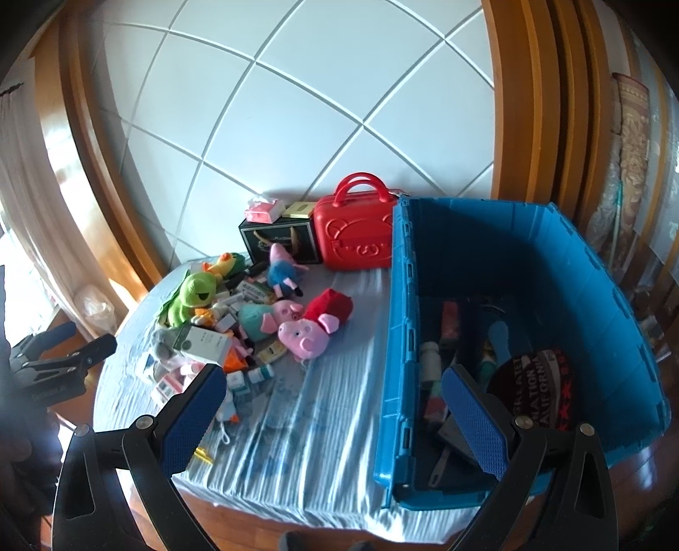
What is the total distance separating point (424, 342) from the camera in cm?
60.5

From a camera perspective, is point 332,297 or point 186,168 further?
point 186,168

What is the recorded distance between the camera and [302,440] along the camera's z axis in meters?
0.485

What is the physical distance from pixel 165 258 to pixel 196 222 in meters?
0.317

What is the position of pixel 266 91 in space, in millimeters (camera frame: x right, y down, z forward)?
(-221, -640, 644)

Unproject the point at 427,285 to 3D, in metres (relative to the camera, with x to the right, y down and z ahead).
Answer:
(0.251, -0.012, 0.687)

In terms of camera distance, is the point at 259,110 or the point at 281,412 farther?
the point at 259,110

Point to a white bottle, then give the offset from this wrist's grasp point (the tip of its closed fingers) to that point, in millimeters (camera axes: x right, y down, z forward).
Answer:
[429,360], offset (201, 116, 395)

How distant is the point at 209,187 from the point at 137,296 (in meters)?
0.778

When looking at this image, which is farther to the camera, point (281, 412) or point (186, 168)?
point (186, 168)

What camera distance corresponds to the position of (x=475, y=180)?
0.787 m

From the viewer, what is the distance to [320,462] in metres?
0.445

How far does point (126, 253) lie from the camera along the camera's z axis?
0.951 metres

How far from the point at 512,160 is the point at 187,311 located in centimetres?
111.3

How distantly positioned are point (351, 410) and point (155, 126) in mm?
1181

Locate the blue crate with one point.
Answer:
(602, 296)

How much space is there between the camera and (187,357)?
57.4cm

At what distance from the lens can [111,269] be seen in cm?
101.6

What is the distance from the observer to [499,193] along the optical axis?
2.294 ft
